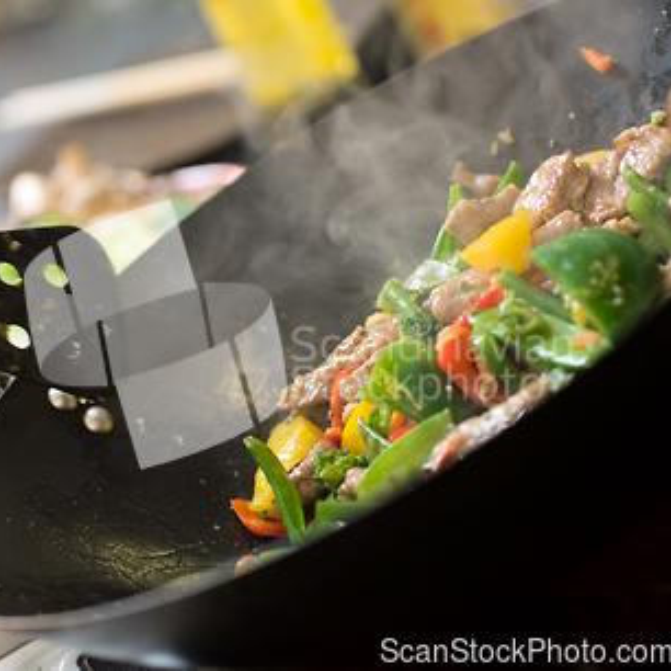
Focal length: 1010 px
Say which is nearer to the lens: the sliced meat strip at [485, 426] or the spot at [121, 492].
=> That would be the sliced meat strip at [485, 426].
From the camera, how far is the spot at [178, 380]?
=> Somewhere near 474 millimeters.
Which of the spot at [575, 465] or the spot at [215, 463] is the shorter distance from the camera?
=> The nearer one is the spot at [575, 465].
How far off is the spot at [121, 492] from the sliced meat strip at [485, 426]?
=> approx 174 millimeters
how far away is the spot at [178, 380] from the spot at [215, 463]
=> Looks like 44 millimeters.
